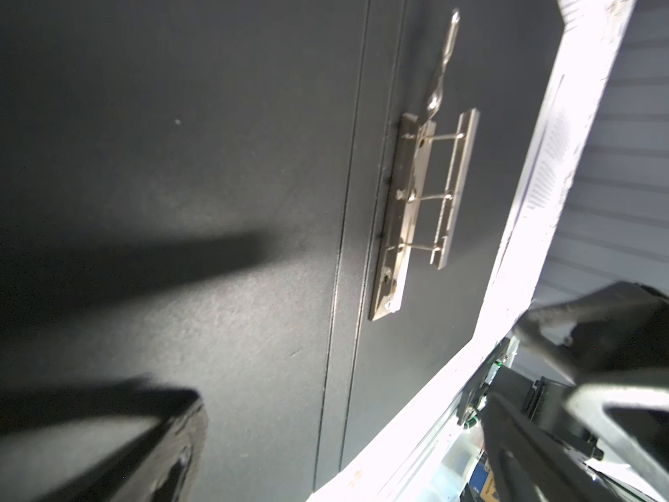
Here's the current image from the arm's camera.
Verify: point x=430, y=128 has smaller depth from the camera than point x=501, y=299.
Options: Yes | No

Yes

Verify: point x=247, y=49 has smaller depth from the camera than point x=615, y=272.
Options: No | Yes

Yes

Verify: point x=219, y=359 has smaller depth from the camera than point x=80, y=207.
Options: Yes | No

No

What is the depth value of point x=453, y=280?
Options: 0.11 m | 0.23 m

0.23 m

